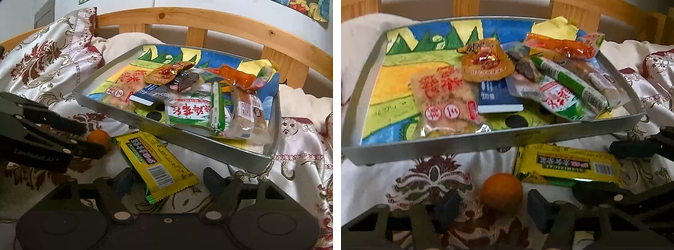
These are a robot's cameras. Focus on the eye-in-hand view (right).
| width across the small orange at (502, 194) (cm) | 3.5 |
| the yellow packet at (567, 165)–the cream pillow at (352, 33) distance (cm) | 38.0 |
